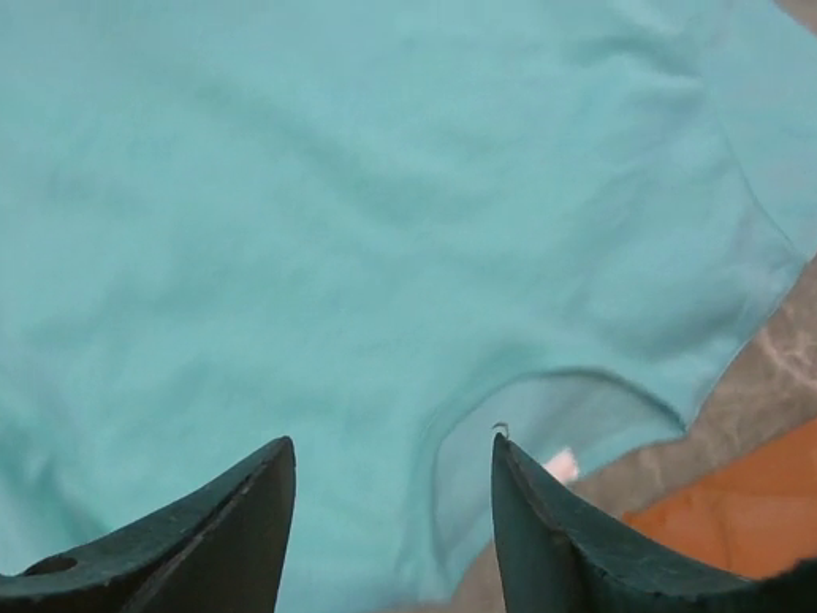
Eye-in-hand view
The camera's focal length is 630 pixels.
- How far ahead, along the approach direction, is the cloth @ (374, 233) from the gripper fingers? Give it in mm.
- 195 mm
- If you want to line up with the cloth @ (374, 233), is it a left or a right move?
- left
